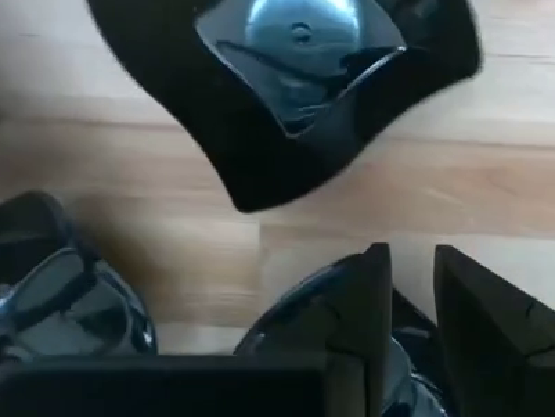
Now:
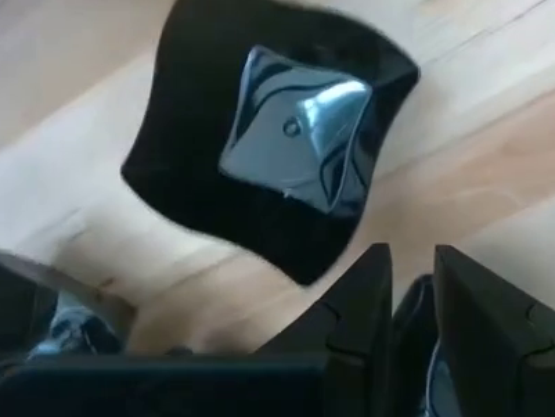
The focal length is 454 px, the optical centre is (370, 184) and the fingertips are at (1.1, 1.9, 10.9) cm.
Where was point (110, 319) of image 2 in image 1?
out of view
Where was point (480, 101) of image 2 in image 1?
[493, 118]
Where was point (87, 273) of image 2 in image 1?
out of view
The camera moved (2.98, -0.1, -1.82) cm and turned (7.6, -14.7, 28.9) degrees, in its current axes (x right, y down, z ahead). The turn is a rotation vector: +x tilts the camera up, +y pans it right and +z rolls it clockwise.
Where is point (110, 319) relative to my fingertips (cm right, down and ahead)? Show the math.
In image 1: out of view, so can't triangulate
Depth by eye ≈ 19.6 cm
Right of the camera = (x − centre x) × depth ÷ focal length = (110 − 370) × 19.6 ÷ 454 = -11.2 cm
Down from the camera = (y − centre y) × depth ÷ focal length = (319 − 184) × 19.6 ÷ 454 = 5.8 cm
From the fingertips = (right, down, depth) − fingertips = (-11.2, 5.8, 19.6) − (1.1, 1.9, 10.9) = (-12.3, 3.9, 8.7) cm
If I closed now, would that point be between the fingertips? no
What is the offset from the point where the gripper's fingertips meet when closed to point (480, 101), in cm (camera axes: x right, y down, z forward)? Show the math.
In image 1: (493, 118)
Lens distortion: small
Corrected for the turn = (493, 118) rotated by (-7.6, 14.7, -28.9) degrees = (583, 88)
Disparity in x = 583 − 480 = 103 px
Pixels from centre = 583 − 370 = 213 px
Depth = (focal length × move right − pixels from centre × move ahead) ÷ disparity = (454 × 2.98 − 213 × (-1.82)) ÷ 103 = (1352.92 − (-387.66)) ÷ 103 = 1740.58 ÷ 103 = 16.9 cm
Right of the camera = (x − centre x) × depth ÷ focal length = (480 − 370) × 16.9 ÷ 454 = 4.1 cm
Down from the camera = (y − centre y) × depth ÷ focal length = (101 − 184) × 16.9 ÷ 454 = -3.1 cm
From the fingertips = (right, down, depth) − fingertips = (4.1, -3.1, 16.9) − (1.1, 1.9, 10.9) = (3.0, -5.0, 6.0) cm
If I closed now, would that point be between the fingertips? no
